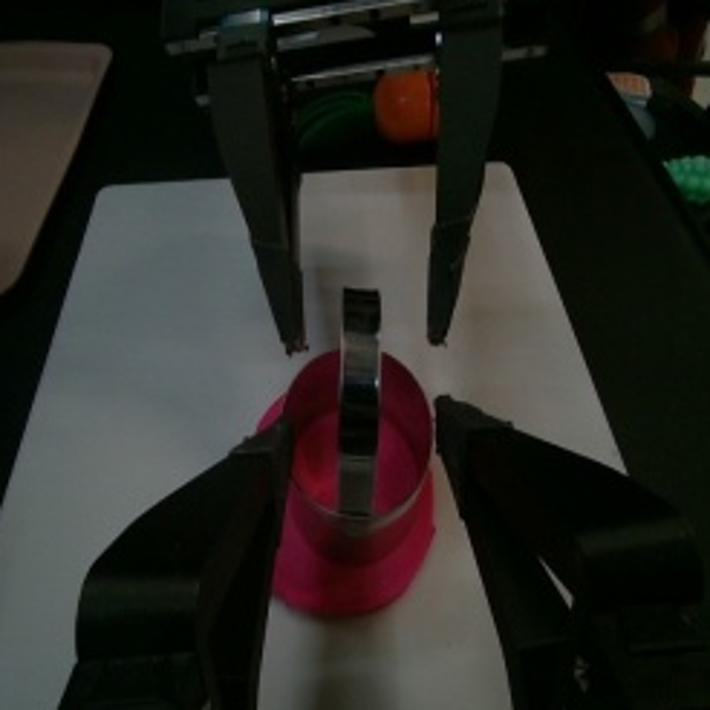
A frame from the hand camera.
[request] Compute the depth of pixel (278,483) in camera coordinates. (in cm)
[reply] About 12.7 centimetres from the camera.
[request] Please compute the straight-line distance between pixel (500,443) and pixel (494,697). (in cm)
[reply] My estimate is 8.5 centimetres.
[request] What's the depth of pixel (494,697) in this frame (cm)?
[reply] Depth: 15.1 centimetres.
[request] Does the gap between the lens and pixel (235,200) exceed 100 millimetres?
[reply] yep
